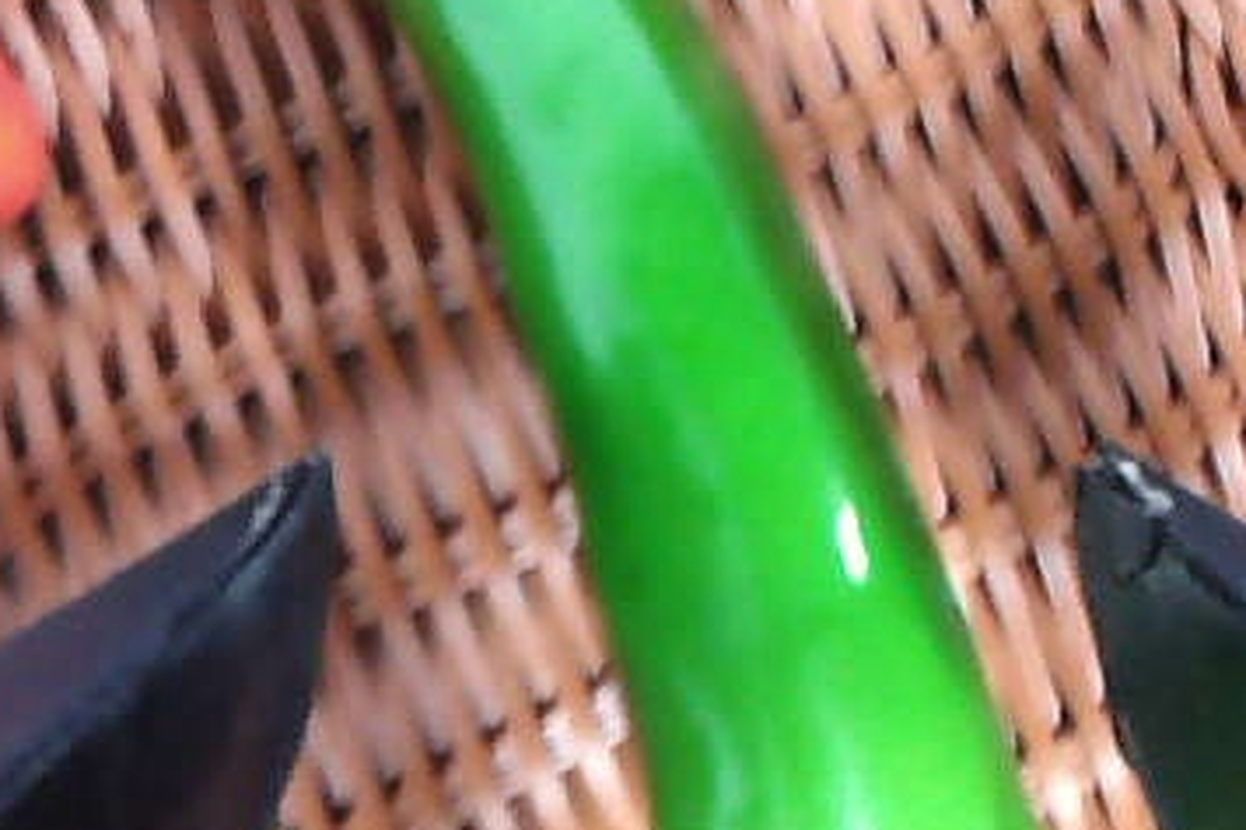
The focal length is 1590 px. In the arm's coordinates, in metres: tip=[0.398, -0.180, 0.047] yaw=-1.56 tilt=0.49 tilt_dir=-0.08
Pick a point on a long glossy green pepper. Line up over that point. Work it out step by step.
Long glossy green pepper: at (621, 183)
Going straight down, the gripper lands at: (711, 505)
Gap right in the picture ≈ -0.008 m
Gap up in the picture ≈ 0.025 m
Picture right, in the arm's axes = (cos(yaw), sin(yaw)) = (cos(-1.56), sin(-1.56)) = (0.011, -1.000)
Picture up, in the arm's axes = (-sin(yaw), cos(yaw)) = (1.000, 0.011)
Move = gap right × picture right + gap up × picture up = -0.008 × (0.011, -1.000) + 0.025 × (1.000, 0.011) = (0.025, 0.008) m
Goal = tip + move = (0.398, -0.180) + (0.025, 0.008) = (0.423, -0.172) m
Distance to move = √(0.025² + 0.008²) = 0.026 m
Lined up already (within 0.02 m)? 0.026 ≥ 0.02, so no
